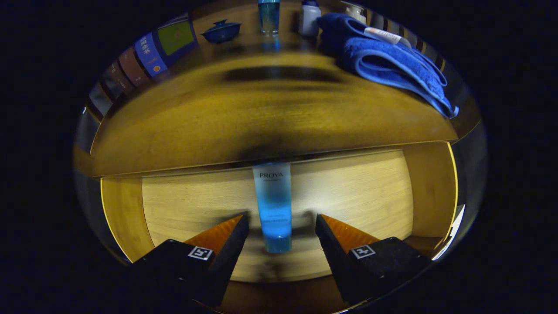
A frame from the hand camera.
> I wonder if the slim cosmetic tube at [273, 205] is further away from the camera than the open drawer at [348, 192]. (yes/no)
no
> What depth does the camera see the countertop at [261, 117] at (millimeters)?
71 millimeters
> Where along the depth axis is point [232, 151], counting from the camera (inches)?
2.6 inches
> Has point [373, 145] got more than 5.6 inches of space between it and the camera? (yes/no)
no
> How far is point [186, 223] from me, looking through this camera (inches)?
5.3 inches
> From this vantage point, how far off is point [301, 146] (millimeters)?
66 millimeters
